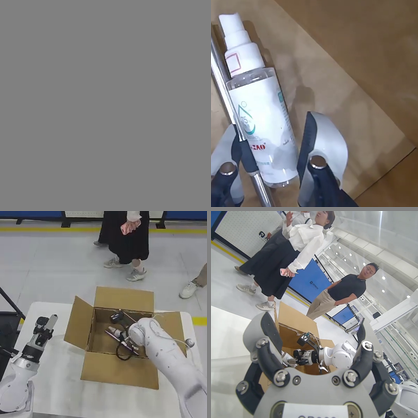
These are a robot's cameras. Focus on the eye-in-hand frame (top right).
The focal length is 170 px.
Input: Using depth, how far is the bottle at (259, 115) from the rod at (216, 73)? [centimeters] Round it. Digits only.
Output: 6
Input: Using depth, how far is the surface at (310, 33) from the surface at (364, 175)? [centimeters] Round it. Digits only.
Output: 17
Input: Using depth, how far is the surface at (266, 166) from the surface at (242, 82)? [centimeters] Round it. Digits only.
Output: 7
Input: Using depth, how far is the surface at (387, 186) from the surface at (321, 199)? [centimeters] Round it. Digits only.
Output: 15
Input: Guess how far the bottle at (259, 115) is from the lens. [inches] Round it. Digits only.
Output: 5
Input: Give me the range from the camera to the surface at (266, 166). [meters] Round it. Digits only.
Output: 0.13
